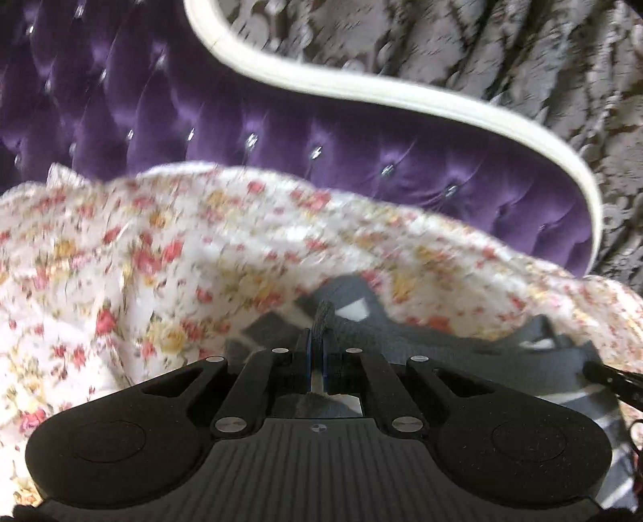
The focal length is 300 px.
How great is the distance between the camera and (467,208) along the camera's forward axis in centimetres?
36.9

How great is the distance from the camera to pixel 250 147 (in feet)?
1.21

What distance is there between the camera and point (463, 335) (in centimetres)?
22.9

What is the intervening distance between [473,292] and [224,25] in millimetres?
466

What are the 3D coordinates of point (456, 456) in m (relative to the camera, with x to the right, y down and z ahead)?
(0.028, 0.037, 0.047)

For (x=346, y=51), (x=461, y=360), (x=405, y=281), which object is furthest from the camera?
(x=346, y=51)

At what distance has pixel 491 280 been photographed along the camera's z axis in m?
0.30

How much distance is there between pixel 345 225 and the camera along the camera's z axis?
324mm

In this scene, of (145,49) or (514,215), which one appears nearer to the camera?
(145,49)

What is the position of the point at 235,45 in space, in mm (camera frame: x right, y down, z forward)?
(-112, -307, 315)

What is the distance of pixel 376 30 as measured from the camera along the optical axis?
0.29 meters

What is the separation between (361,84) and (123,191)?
0.32 m

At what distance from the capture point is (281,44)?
336mm

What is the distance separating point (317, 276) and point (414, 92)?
0.29m

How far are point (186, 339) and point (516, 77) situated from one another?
484 millimetres

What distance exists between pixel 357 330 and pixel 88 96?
459mm

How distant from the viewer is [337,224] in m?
0.32

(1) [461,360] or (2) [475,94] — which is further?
(2) [475,94]

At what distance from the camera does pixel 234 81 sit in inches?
13.03

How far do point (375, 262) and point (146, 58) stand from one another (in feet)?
1.31

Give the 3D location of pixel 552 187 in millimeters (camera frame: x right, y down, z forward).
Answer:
(360, -125, 342)

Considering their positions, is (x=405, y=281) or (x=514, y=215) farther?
(x=514, y=215)

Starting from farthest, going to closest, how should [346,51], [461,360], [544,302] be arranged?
1. [346,51]
2. [544,302]
3. [461,360]
